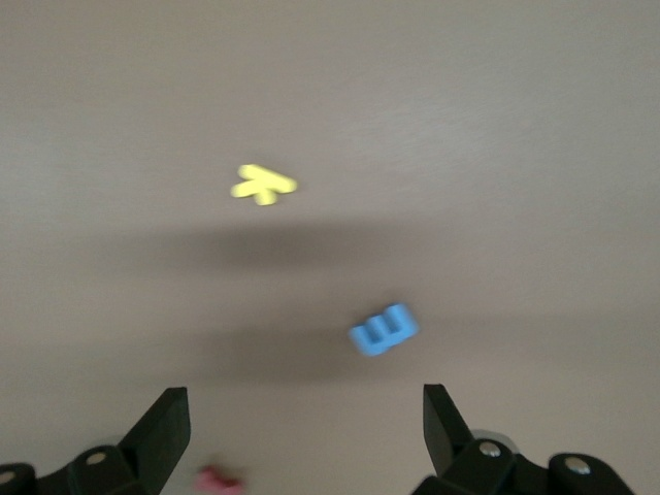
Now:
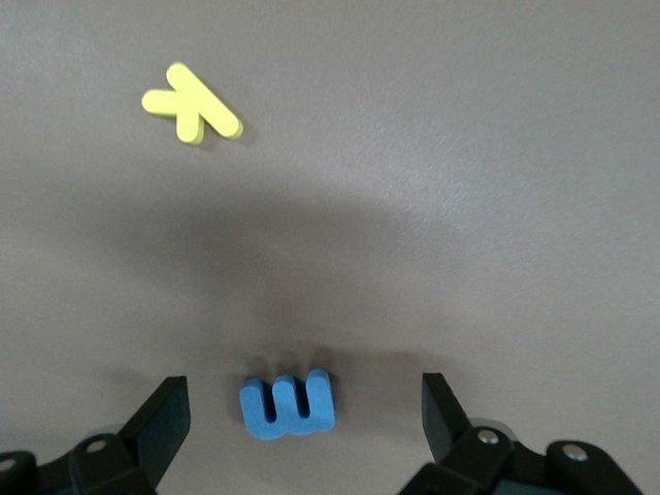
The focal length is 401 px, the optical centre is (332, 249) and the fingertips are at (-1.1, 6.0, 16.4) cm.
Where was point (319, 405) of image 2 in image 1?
[402, 321]
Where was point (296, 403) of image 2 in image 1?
[388, 326]
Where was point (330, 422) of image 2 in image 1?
[415, 328]
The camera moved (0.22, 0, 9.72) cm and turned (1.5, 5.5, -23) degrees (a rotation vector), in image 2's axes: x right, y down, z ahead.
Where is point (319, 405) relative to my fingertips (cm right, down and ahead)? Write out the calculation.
In image 1: (402, 321)
Lens distortion: small
With the camera's turn undone = (402, 321) rotated by (-1.5, -5.5, 23) degrees = (329, 345)
Disparity in y = 345 - 405 = -60 px
Pixels from centre = 345 - 249 = 96 px
Depth = (focal length * move down - pixels from centre * move ahead) / disparity = (401 * 0 - 96 * 9.72) / (-60) = (0 - 933.12) / (-60) = -933.12 / (-60) = 15.6 cm
Right of the camera = (x - centre x) * depth / focal length = (319 - 332) * 15.6 / 401 = -0.5 cm
Down from the camera = (y - centre y) * depth / focal length = (405 - 249) * 15.6 / 401 = 6.1 cm
From the fingertips = (right, down, depth) - fingertips = (-0.5, 6.1, 15.6) - (-1.1, 6.0, 16.4) = (0.6, 0.1, -0.8) cm
Between the fingers? yes
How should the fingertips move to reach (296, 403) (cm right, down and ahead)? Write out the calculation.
In image 1: (388, 326)
Lens distortion: small
With the camera's turn undone = (388, 326) rotated by (-1.5, -5.5, 23) degrees = (314, 344)
Disparity in y = 344 - 403 = -59 px
Pixels from centre = 344 - 249 = 95 px
Depth = (focal length * move down - pixels from centre * move ahead) / disparity = (401 * 0 - 95 * 9.72) / (-59) = (0 - 923.4) / (-59) = -923.4 / (-59) = 15.7 cm
Right of the camera = (x - centre x) * depth / focal length = (296 - 332) * 15.7 / 401 = -1.4 cm
Down from the camera = (y - centre y) * depth / focal length = (403 - 249) * 15.7 / 401 = 6.0 cm
From the fingertips = (right, down, depth) - fingertips = (-1.4, 6.0, 15.7) - (-1.1, 6.0, 16.4) = (-0.3, 0.0, -0.7) cm
Between the fingers? yes
